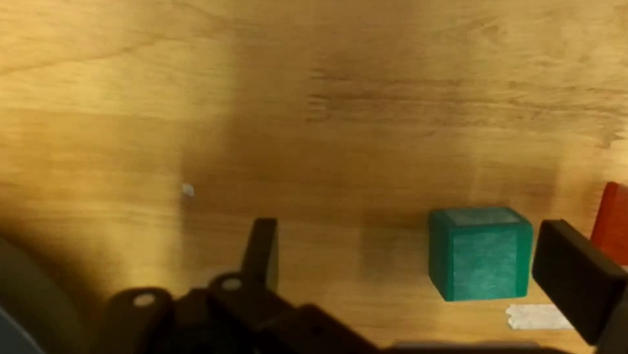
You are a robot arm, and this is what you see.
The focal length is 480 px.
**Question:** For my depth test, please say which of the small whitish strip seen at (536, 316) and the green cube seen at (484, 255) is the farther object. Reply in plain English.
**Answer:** Looks like the small whitish strip.

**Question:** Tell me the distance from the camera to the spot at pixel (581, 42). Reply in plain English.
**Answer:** Depth: 19.1 cm.

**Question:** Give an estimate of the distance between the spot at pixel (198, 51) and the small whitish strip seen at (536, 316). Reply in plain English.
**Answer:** 18.8 cm or so.

